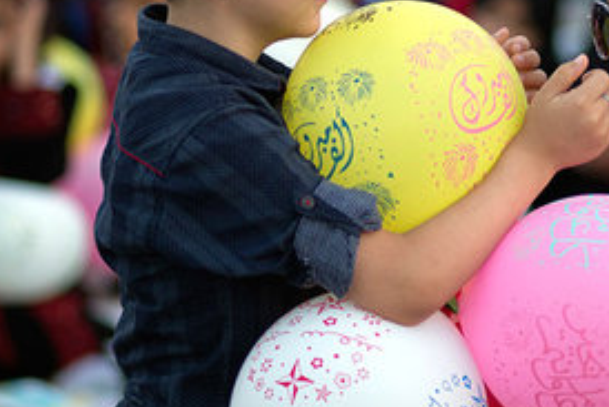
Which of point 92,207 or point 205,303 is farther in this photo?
point 92,207

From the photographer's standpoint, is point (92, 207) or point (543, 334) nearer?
point (543, 334)

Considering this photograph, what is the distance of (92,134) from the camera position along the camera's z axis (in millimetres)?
5415

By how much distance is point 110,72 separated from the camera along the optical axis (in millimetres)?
5699

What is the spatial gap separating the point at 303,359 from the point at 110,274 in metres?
3.57

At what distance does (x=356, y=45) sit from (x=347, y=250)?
30 centimetres

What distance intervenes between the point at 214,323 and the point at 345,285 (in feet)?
0.78

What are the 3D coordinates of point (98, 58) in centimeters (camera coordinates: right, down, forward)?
(-86, -60, 639)

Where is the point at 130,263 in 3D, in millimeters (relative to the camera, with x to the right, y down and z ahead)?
(-239, 82, 2116)

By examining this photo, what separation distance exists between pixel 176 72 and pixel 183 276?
0.90 feet

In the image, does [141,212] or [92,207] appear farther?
[92,207]

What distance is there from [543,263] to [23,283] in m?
3.08

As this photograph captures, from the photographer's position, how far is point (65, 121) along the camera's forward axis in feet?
16.6

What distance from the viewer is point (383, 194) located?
6.49ft

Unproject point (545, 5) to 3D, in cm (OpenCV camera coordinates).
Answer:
(86, -71, 536)

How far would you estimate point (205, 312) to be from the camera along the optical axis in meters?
2.07

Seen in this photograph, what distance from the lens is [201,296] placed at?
2066mm

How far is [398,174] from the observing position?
1.97 metres

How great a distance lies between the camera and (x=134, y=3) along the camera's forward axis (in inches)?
200

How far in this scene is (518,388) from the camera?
1.99 meters

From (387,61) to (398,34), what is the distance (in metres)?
0.05
